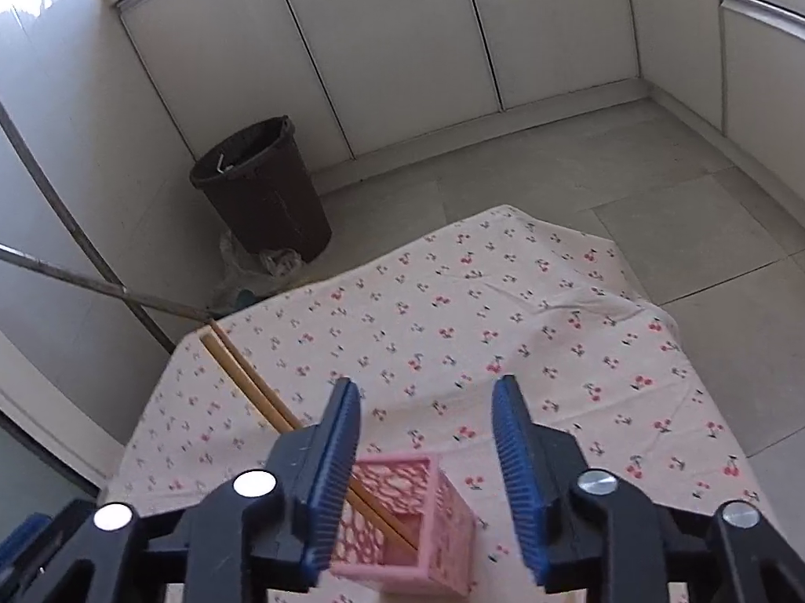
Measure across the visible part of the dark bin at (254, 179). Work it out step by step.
True size ≈ 21.4 cm
Opposite edges: (219, 215), (312, 181)
Apparent size = √((312 − 219)² + (215 − 181)²) = 99 px
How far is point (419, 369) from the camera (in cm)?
42.9
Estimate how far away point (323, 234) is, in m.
1.100
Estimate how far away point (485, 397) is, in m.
0.389
